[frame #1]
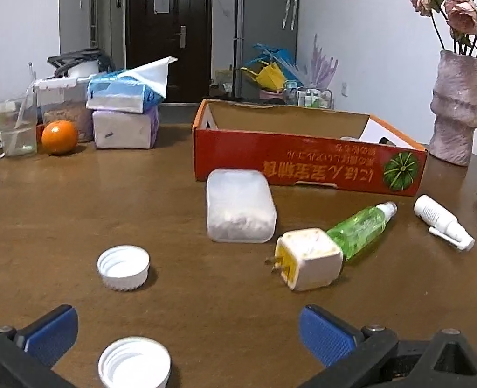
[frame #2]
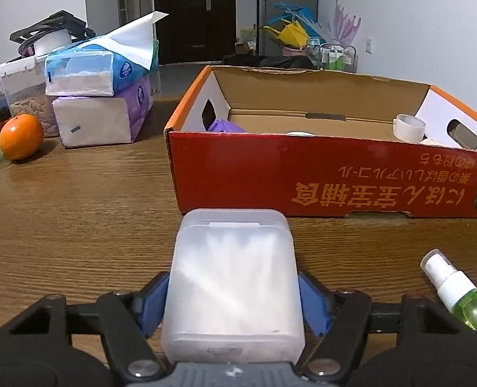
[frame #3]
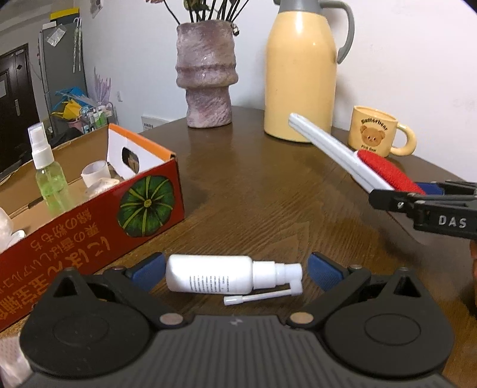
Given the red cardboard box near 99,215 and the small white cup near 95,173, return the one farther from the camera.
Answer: I'd go with the small white cup.
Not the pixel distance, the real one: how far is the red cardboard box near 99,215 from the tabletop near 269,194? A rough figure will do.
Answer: I get 184 mm.
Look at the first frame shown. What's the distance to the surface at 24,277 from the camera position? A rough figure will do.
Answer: Roughly 247 mm.
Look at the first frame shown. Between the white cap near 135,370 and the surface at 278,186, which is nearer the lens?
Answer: Looks like the white cap near 135,370.
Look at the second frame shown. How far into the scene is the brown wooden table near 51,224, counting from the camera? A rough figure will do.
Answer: About 228 mm.
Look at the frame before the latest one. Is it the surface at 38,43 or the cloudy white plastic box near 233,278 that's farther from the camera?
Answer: The surface at 38,43.
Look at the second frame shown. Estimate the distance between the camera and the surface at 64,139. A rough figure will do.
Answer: 337 mm.
